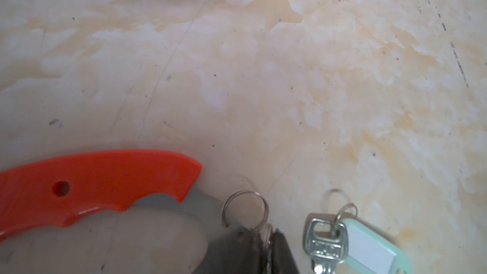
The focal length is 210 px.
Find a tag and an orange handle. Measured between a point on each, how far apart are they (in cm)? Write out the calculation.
Tag: at (375, 258), depth ~ 11.5 cm
Orange handle: at (47, 192), depth ~ 8.9 cm
Difference across the image ~ 16.3 cm
Depth difference = 11.5 - 8.9 = 2.6 cm
Distance = sqrt(difference across the image**2 + depth difference**2) = sqrt(16.3**2 + 2.6**2) = 16.5 cm
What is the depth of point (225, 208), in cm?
10.9
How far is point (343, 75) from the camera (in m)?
0.150
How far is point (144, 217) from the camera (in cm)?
10.1
